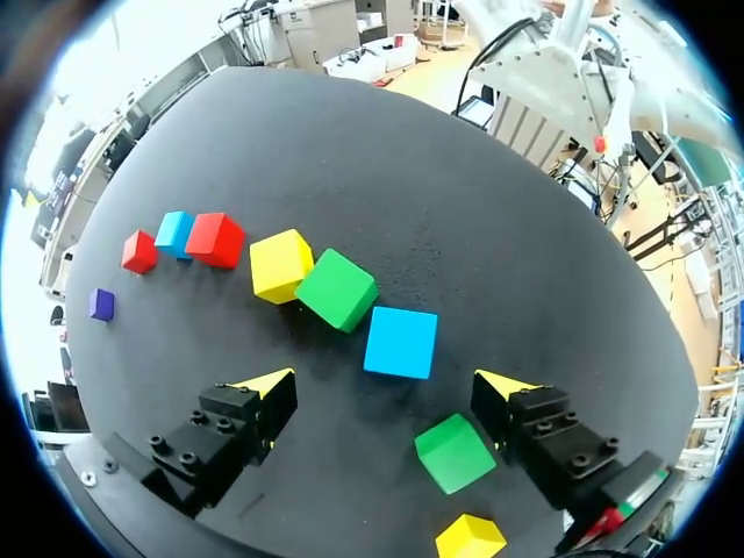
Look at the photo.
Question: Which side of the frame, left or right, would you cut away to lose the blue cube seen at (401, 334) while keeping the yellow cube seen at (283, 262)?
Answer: Right.

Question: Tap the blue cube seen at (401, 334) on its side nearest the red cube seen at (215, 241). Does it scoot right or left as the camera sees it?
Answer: Right.

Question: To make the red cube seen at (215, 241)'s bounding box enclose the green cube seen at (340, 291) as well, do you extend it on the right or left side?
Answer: Right.

